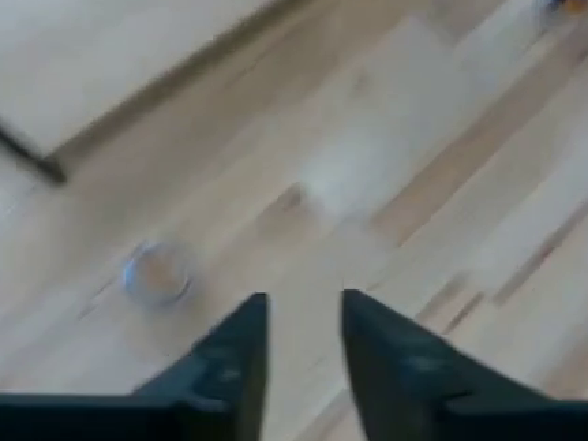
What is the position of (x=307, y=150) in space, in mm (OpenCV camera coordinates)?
(9, -52, 335)

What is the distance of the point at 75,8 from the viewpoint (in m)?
0.270

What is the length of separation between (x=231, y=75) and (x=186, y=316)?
179mm

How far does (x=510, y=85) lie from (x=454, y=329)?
209mm

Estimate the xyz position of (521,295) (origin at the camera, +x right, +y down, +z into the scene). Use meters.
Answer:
(0.176, 0.059, 0.355)

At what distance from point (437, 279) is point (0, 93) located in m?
0.319

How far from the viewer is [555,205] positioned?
376 mm

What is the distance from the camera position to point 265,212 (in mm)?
320

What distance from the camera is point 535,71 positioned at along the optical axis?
0.394 m

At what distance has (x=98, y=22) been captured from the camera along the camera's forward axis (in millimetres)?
272

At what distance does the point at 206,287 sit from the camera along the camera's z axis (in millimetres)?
302

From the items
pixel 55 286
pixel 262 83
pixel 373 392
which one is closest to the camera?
pixel 373 392

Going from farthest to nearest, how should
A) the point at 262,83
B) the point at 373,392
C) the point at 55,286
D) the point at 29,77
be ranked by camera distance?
the point at 262,83
the point at 55,286
the point at 29,77
the point at 373,392

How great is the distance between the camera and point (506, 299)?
35.1cm

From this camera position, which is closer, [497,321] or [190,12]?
[190,12]

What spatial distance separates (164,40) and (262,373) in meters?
0.254

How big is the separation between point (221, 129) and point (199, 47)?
60 mm

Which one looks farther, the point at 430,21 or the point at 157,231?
the point at 430,21

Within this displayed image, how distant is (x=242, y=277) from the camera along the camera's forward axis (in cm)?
30.8

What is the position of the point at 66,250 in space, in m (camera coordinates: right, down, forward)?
(-0.153, 0.020, 0.285)

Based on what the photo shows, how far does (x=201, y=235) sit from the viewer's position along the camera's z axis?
307mm

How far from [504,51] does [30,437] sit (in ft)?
1.440

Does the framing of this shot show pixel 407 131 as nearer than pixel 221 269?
No
